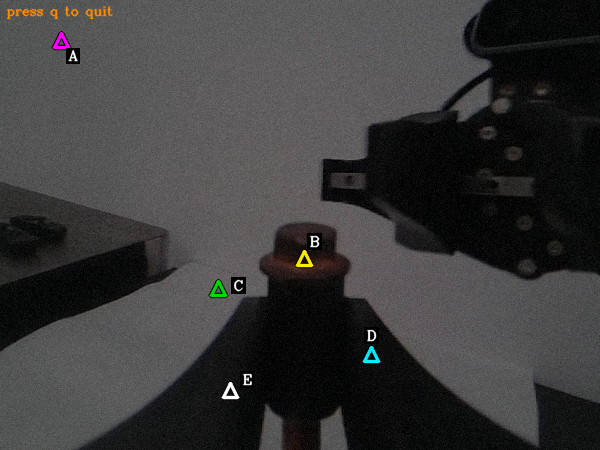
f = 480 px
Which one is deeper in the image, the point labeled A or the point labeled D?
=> The point labeled A sits farther back.
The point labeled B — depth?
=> Its depth is about 0.104 metres.
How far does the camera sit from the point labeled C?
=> 0.768 metres, roughly.
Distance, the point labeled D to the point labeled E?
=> The distance is about 0.026 metres.
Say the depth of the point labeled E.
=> Close to 0.077 metres.
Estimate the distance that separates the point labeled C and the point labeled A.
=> 0.503 metres
